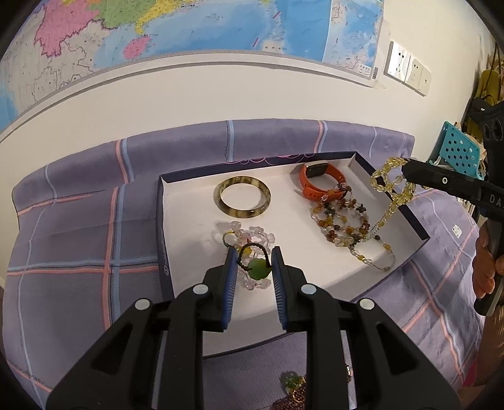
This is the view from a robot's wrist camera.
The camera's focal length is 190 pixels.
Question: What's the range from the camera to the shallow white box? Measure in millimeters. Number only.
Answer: 193

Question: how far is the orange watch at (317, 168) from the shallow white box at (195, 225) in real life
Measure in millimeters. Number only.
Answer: 177

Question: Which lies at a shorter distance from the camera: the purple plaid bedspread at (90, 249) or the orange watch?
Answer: purple plaid bedspread

